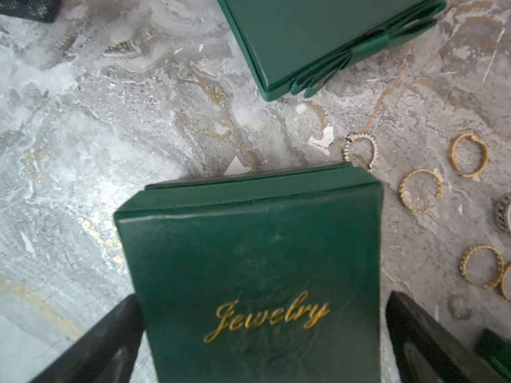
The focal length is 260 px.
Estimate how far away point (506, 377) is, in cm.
10.9
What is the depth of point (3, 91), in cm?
13.4
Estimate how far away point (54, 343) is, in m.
0.135
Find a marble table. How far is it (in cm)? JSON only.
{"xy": [33, 173], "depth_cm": 13.4}
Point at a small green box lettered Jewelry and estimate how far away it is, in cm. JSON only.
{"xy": [253, 254], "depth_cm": 8.2}
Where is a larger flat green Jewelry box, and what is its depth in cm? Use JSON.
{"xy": [323, 5], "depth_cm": 9.7}
